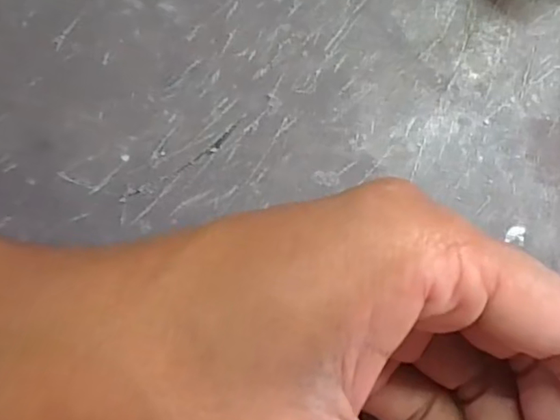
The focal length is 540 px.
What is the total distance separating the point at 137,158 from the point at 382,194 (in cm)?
9.1

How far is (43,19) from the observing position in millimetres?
173

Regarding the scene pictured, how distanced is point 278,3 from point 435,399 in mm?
124

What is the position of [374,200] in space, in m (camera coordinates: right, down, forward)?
(0.018, -0.002, 0.101)

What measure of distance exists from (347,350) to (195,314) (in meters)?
0.028

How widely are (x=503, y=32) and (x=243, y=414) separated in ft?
0.442

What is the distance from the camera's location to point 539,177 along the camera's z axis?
15.4 centimetres

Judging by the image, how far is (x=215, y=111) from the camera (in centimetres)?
16.5

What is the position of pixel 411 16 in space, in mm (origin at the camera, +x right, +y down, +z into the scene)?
(42, -61, 162)

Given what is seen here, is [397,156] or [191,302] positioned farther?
[397,156]

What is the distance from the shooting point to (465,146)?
0.515ft

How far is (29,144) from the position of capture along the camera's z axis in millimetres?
168

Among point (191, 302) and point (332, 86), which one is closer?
point (191, 302)

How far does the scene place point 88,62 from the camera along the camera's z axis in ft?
0.559

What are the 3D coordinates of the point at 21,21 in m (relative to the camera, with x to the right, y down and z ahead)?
(-0.082, -0.060, 0.173)

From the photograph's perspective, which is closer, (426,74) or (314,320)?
(314,320)

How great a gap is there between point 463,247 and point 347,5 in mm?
98

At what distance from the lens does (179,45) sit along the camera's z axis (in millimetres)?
168

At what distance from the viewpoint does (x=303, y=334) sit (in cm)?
9.2

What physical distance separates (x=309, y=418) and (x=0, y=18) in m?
0.156

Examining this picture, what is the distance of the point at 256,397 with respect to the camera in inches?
3.58
